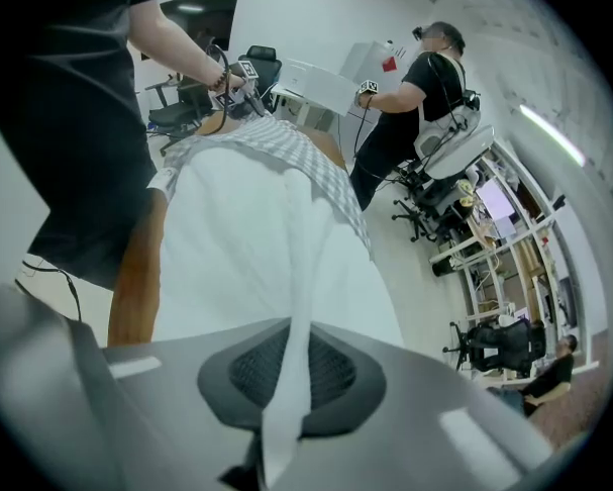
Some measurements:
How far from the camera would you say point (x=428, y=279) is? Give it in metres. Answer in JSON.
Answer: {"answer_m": 1.689}
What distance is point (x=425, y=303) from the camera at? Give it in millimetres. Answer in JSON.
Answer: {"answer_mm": 1497}
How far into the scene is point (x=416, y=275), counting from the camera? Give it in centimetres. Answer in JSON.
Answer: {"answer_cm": 165.2}
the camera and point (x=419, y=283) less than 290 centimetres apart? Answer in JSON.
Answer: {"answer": true}
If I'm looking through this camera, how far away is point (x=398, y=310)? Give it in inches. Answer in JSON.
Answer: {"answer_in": 53.4}
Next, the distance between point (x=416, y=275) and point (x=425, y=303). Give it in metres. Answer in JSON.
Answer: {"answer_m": 0.360}
